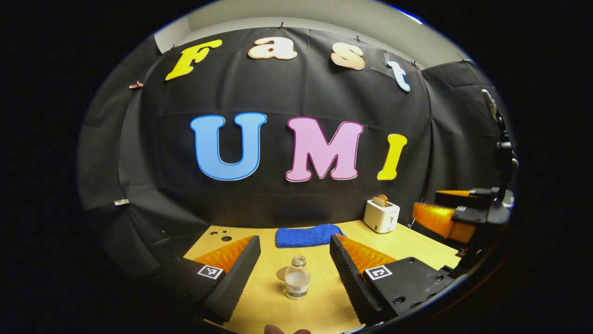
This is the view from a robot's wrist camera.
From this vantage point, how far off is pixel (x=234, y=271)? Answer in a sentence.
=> The depth is 7.2 cm.
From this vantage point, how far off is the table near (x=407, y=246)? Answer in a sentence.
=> The depth is 50.6 cm.
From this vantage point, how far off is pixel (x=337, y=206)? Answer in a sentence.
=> The depth is 72.4 cm.
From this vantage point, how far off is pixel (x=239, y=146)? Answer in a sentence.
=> The depth is 57.4 cm.
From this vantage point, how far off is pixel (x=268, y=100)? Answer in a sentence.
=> The depth is 56.8 cm.
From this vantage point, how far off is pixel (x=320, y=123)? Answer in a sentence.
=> The depth is 62.4 cm.
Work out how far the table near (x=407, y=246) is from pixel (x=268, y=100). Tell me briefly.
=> Approximately 102.7 cm.
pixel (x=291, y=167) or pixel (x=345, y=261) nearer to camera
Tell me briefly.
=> Looks like pixel (x=345, y=261).
